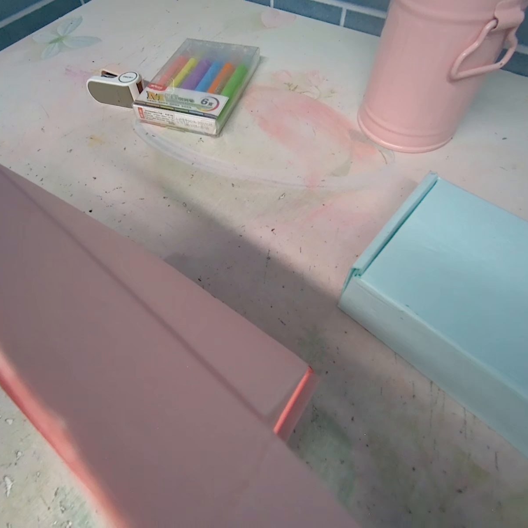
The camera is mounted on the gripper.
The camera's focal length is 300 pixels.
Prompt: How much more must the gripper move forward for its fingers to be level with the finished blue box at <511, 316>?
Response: Around 7.4 cm.

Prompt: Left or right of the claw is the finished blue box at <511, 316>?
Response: Right.

